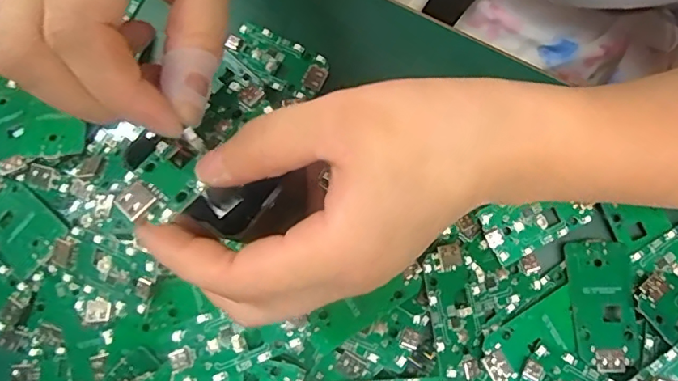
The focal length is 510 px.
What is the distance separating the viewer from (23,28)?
157 mm

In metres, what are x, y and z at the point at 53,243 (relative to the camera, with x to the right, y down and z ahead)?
(-0.145, 0.027, 0.282)

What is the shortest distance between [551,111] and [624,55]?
0.678 feet

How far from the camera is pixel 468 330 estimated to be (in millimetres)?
248

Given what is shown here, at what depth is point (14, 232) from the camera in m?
0.294

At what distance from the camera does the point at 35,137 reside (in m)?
0.305

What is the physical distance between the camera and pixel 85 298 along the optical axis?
277mm

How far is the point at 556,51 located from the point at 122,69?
0.872 ft

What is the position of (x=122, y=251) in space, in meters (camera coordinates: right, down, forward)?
(-0.105, 0.030, 0.266)

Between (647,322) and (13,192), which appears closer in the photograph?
(647,322)

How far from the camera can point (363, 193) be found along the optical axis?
0.506 feet

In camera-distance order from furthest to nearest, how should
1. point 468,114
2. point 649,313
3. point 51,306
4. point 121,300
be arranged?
point 51,306 → point 121,300 → point 649,313 → point 468,114

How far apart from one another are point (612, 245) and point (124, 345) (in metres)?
0.255

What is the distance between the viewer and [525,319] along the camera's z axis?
247mm

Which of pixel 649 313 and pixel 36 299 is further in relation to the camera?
pixel 36 299

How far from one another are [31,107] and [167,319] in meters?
0.151

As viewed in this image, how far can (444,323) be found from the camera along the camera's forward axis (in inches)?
9.65

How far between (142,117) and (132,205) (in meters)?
0.032

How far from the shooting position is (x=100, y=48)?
0.157 meters

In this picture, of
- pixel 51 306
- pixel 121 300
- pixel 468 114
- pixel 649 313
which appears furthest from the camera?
pixel 51 306

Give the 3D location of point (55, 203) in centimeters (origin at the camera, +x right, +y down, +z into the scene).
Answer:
(-15.3, 0.7, 29.9)

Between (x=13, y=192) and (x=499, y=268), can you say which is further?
(x=13, y=192)

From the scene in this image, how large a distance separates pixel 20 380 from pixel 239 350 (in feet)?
0.447
